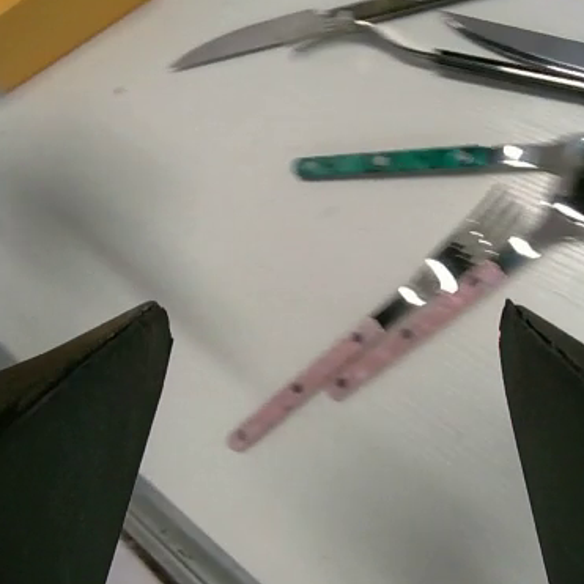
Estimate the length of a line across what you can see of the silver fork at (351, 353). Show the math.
Physical size ≈ 20.1 cm
Edges: (255, 443), (514, 202)
Size in the image = √((514 − 255)² + (443 − 202)²) = 354 px
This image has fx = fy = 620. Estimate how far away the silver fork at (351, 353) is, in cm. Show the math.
Depth = focal length × physical size / size in the image = 620 × 20.1 / 354 = 35.2 cm
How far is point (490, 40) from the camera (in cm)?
34.1
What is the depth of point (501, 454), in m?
0.307
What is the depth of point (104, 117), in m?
0.449
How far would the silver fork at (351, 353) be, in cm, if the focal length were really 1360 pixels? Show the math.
Depth = focal length × physical size / size in the image = 1360 × 20.1 / 354 = 77.2 cm
